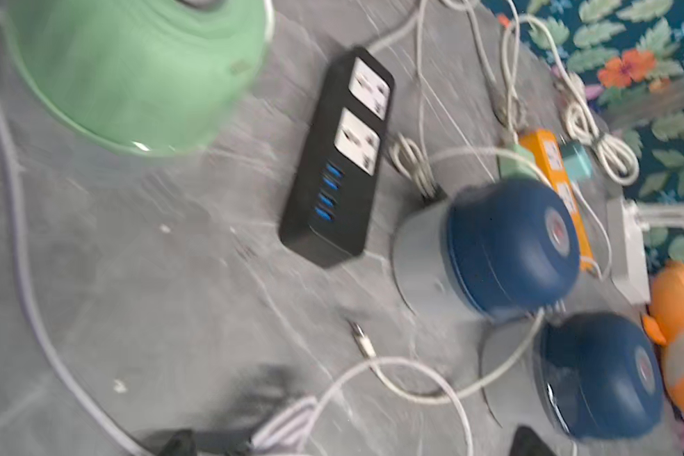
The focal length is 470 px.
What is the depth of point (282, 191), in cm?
30.4
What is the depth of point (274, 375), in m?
0.261
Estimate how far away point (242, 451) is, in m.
0.233
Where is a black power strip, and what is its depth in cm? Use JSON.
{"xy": [327, 210], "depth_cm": 28.5}
